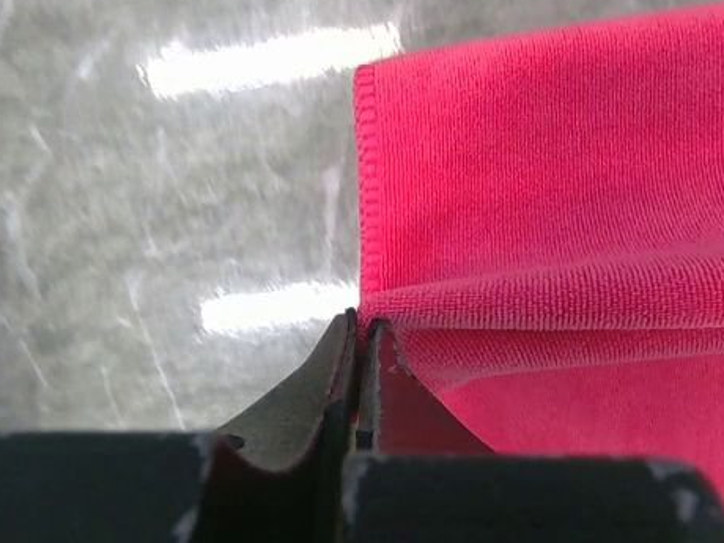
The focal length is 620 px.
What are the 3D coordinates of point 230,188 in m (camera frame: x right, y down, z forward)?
(-0.044, -0.028, 0.210)

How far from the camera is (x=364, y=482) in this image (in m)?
0.033

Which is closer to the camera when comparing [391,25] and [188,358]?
[391,25]

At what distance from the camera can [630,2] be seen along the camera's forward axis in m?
0.181

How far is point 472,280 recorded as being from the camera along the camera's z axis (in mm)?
162

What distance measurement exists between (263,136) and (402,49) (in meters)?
0.053

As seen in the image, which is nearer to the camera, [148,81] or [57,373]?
[148,81]

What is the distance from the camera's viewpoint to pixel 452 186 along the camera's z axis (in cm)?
18.1

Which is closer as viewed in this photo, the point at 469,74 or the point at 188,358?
the point at 469,74

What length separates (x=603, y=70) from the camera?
0.575ft

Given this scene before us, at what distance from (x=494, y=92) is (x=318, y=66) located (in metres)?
0.057

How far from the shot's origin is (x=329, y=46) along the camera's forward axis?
0.637 feet

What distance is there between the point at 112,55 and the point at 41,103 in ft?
0.099

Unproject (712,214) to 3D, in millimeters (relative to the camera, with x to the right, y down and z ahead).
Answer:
(104, -17, 176)

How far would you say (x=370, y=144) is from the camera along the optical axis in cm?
17.9

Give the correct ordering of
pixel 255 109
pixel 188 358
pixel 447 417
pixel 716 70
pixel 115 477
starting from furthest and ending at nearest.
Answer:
pixel 188 358, pixel 255 109, pixel 716 70, pixel 447 417, pixel 115 477

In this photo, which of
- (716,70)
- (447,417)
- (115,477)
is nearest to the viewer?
(115,477)

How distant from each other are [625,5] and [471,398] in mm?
132

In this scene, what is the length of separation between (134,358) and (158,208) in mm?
58

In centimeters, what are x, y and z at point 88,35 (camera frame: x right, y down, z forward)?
(-8.8, -7.7, 20.1)

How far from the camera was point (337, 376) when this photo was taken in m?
0.104

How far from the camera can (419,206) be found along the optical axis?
180 mm

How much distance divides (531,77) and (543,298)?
0.227 ft
